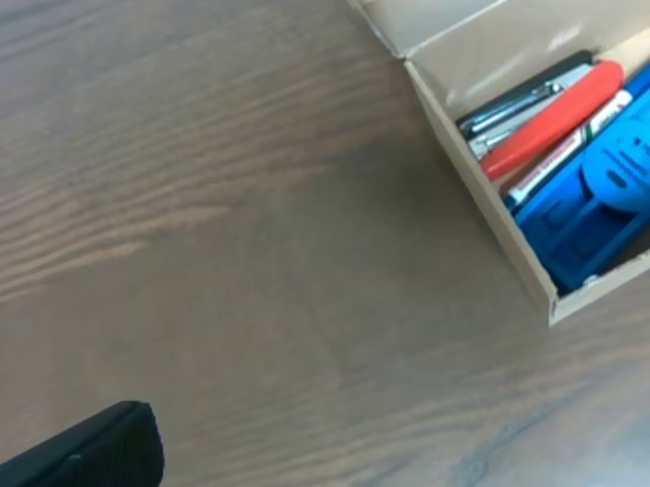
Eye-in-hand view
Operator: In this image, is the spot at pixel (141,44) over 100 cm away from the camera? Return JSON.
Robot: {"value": false}
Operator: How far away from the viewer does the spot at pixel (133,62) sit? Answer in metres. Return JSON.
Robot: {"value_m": 0.476}
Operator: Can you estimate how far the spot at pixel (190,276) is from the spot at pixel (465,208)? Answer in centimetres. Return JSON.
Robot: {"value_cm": 18.2}
